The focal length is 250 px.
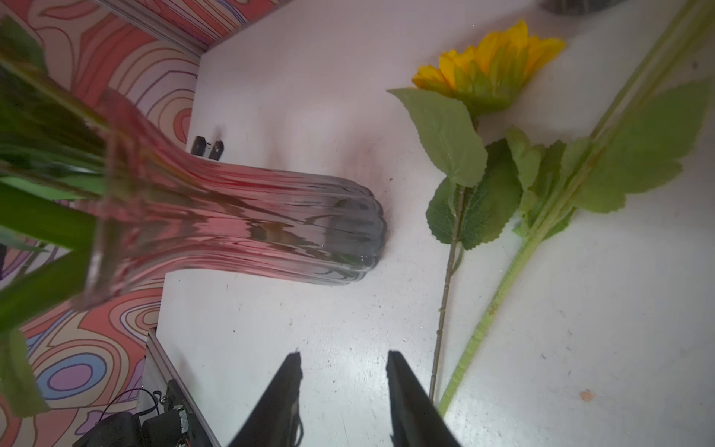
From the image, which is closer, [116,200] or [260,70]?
[116,200]

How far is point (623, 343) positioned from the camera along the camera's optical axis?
0.153 meters

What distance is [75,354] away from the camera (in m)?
0.598

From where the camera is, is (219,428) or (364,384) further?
(219,428)

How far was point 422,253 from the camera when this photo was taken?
23.7cm

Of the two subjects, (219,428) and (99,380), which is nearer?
(219,428)

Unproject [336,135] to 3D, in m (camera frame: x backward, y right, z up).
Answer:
(-0.322, -0.012, 0.105)

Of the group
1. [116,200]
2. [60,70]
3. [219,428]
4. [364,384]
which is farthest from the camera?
[60,70]

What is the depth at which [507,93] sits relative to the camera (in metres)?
0.172

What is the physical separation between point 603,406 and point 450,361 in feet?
0.300

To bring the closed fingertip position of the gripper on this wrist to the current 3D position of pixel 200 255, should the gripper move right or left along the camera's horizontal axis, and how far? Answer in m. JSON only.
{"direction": "left", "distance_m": 0.084}

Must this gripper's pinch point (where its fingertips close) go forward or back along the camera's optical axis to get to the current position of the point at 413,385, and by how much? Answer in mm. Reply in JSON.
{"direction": "back", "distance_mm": 21}

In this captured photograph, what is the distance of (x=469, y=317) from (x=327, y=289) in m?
0.159

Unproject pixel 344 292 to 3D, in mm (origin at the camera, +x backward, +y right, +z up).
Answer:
(-291, -1, -75)

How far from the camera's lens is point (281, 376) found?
0.079m

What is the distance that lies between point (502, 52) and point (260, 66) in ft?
1.416

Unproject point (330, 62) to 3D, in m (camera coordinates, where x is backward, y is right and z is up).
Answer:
(-0.343, -0.021, 0.206)

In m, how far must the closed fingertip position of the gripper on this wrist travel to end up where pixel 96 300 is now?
0.106

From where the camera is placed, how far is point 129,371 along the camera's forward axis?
27.03 inches

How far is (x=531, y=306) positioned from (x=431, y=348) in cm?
8.7

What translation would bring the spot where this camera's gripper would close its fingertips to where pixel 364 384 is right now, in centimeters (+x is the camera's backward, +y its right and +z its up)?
(-16.9, 1.9, -10.8)

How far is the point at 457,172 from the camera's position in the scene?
19.4cm

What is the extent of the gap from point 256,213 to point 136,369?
0.844m

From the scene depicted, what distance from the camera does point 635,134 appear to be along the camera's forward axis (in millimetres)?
138

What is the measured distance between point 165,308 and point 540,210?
79.3cm

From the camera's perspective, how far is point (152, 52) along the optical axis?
2.044 feet

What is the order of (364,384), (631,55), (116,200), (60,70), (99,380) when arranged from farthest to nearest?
(99,380) > (60,70) > (364,384) > (631,55) > (116,200)
